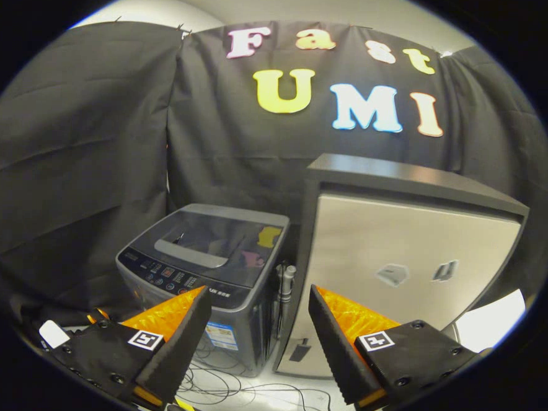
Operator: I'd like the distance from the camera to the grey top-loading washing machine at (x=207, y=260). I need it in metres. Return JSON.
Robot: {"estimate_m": 0.402}
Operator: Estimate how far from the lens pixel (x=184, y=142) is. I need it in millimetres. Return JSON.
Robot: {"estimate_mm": 919}
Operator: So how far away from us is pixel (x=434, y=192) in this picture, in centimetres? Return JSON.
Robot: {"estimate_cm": 16.9}
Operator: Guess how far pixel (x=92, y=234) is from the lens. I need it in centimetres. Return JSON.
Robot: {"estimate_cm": 61.0}
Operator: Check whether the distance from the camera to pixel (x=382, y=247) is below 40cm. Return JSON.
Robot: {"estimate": true}
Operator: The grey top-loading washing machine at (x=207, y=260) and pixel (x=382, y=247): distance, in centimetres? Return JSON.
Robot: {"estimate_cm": 34.2}
